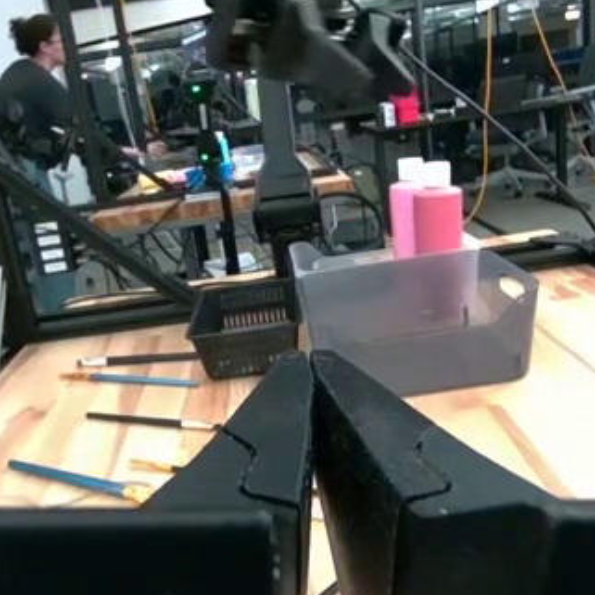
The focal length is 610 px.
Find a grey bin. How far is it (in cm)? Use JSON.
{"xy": [414, 314], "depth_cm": 61.8}
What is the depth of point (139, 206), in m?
1.88
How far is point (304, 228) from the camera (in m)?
0.75
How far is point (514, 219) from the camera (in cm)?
381.9
